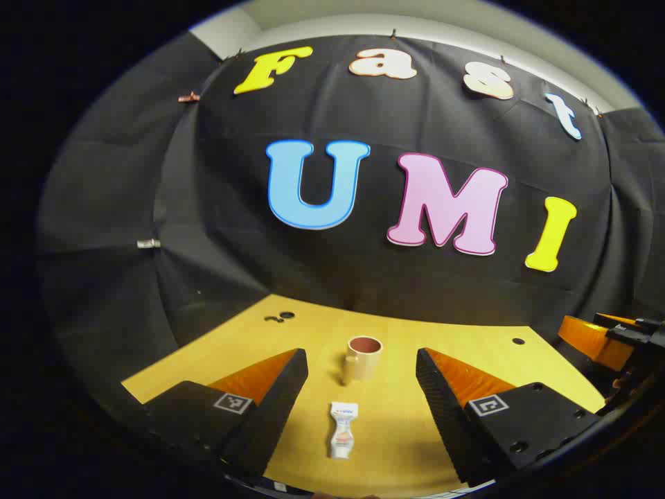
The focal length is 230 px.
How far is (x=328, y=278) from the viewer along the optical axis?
29.89 inches

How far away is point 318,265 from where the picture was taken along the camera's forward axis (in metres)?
0.748

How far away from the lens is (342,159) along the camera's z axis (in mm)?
622

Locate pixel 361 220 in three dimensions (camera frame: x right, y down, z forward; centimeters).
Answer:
(8.6, -10.1, 66.0)

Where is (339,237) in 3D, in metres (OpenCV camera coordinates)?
(0.022, -0.043, 0.694)

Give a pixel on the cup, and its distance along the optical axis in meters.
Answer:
[361,359], 0.403 meters

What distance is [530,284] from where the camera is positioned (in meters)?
0.534

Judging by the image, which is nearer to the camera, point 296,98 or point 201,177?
point 296,98

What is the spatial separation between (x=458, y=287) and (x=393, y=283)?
22.4cm

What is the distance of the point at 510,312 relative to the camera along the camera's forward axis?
0.582 metres

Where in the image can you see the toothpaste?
(342, 430)

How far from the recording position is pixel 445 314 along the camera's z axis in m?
0.673

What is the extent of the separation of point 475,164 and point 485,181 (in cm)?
6.8

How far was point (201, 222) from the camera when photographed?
78.7cm

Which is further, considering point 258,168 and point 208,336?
point 258,168

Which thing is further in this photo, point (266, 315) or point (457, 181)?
point (266, 315)

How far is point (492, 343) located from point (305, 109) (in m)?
1.106

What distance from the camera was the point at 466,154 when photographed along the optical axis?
1.721ft

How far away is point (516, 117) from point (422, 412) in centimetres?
102.2

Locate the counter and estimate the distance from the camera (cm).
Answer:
(406, 333), 66.2 cm
